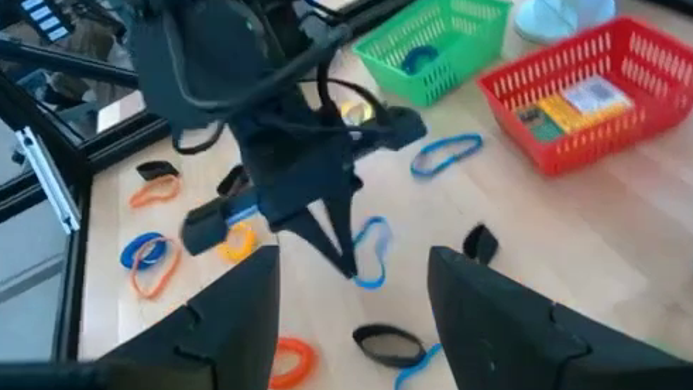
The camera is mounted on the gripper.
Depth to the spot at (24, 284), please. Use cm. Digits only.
188.8
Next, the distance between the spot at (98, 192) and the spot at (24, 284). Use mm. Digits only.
1690
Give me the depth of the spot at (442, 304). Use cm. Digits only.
10.0
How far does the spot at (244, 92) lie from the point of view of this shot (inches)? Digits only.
8.7
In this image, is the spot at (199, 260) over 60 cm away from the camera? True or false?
False.
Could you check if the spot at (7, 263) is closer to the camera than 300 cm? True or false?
True.
